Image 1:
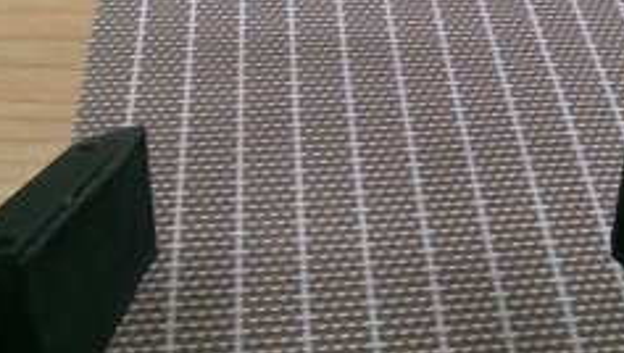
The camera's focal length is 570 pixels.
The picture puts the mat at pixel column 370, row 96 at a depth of 5.3 in.
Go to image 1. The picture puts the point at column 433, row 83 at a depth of 5.4 in.
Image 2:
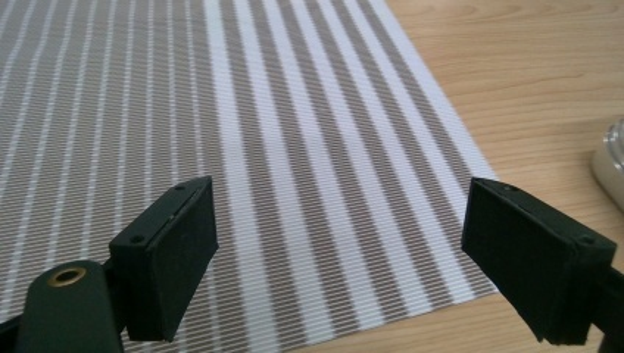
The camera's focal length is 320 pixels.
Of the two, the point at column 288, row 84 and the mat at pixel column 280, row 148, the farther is the point at column 288, row 84.
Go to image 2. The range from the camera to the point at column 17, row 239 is 5.3 in.
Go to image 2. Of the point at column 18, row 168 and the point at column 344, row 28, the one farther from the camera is the point at column 344, row 28.
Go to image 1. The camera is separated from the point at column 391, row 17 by 5.7 in.
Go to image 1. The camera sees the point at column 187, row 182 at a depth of 4.9 in.
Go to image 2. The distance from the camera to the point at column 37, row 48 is 7.7 in.
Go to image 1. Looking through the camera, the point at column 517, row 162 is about 5.0 in away.
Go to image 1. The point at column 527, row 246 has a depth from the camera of 4.7 in.
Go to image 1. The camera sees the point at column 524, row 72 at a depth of 5.4 in.
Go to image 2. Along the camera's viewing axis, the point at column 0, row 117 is 6.6 in out.
